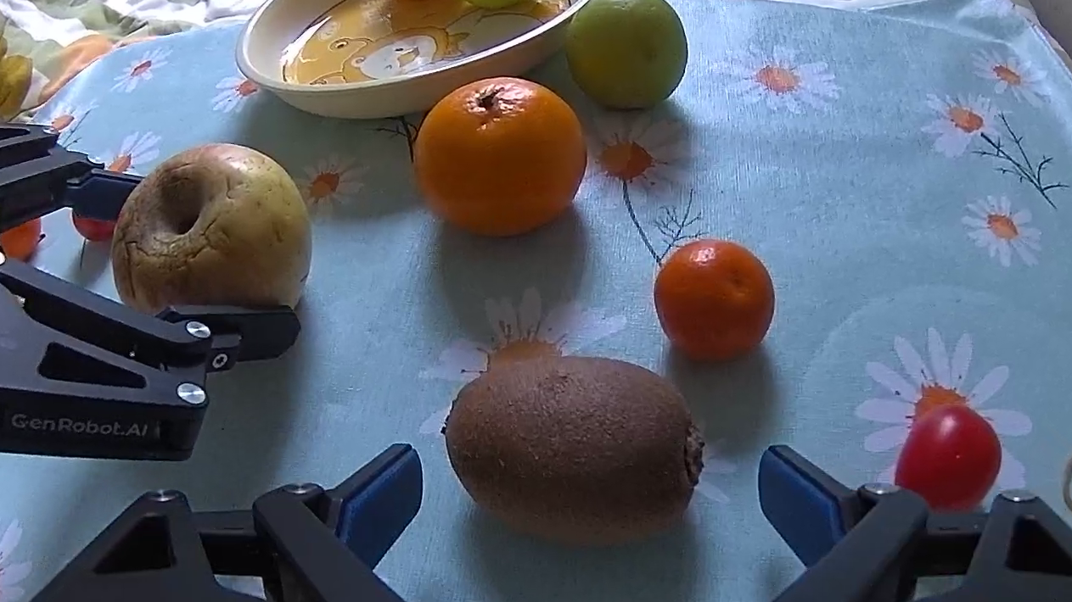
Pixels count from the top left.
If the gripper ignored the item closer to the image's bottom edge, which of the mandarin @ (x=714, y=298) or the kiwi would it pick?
the mandarin

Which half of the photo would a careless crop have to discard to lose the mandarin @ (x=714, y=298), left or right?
right

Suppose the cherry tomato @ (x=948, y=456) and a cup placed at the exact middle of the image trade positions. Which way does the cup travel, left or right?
right

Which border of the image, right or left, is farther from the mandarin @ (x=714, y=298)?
left

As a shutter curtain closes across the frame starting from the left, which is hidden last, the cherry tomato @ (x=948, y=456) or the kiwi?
the cherry tomato

